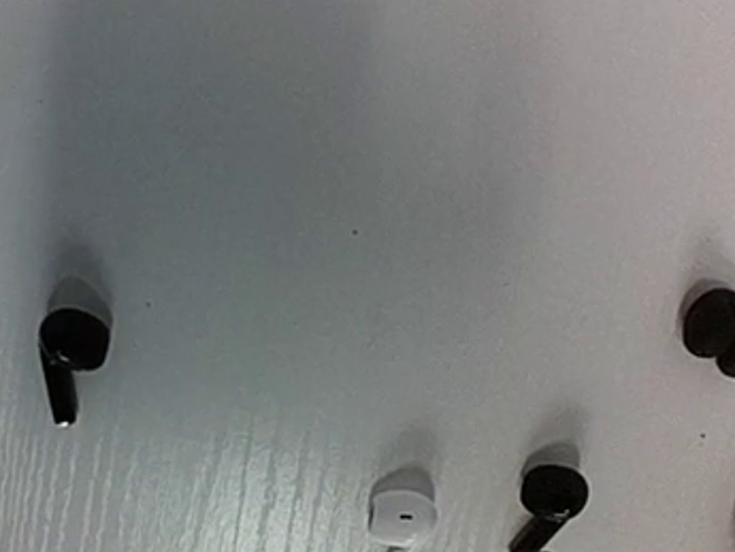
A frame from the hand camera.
### Find the distance between the spot at pixel 471,235 and the camera.
19.1 cm

### What's the distance from my viewpoint to the spot at pixel 254,137?
18.2 cm

### how far is it the spot at pixel 516,180 to the spot at pixel 574,201
1.8 cm

### How far does the camera sit from the spot at pixel 646,67?
19.5 cm

